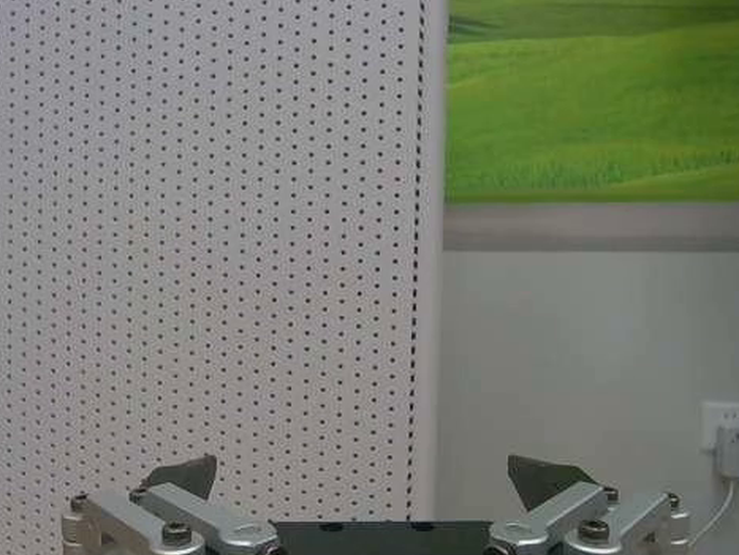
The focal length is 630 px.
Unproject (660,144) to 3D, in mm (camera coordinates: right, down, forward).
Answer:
(496, -226, 1115)

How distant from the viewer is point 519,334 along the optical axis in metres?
1.126

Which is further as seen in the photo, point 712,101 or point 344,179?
point 712,101

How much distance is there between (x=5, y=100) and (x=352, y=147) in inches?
14.81

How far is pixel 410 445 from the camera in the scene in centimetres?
60.9

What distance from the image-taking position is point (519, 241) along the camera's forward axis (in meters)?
1.132

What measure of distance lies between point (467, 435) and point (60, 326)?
2.439 feet

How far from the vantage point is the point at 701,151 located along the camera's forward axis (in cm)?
110.8

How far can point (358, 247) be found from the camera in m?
0.617

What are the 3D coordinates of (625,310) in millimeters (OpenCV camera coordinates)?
(444, 60, 1109)

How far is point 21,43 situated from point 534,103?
2.681 feet

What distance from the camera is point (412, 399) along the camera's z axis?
2.005 feet

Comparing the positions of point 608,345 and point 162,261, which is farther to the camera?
point 608,345

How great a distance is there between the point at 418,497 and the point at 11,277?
1.592ft

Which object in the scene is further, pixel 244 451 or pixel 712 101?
pixel 712 101

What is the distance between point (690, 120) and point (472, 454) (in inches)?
27.10

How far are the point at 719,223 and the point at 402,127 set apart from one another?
74.0 centimetres

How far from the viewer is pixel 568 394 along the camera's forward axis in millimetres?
1113

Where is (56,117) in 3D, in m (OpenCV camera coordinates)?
(-0.330, -0.168, 0.647)

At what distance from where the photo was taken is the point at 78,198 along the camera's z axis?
2.103ft

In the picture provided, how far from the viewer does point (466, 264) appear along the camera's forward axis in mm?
1139
